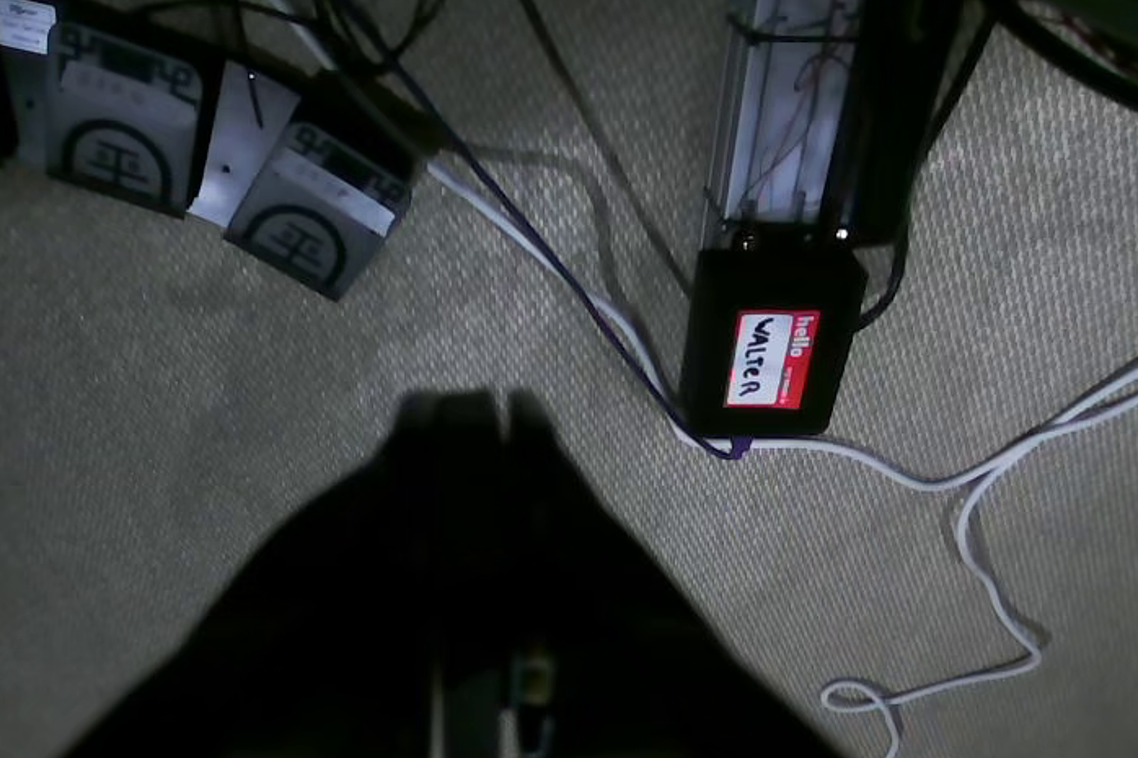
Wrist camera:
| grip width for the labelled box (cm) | 8.9 |
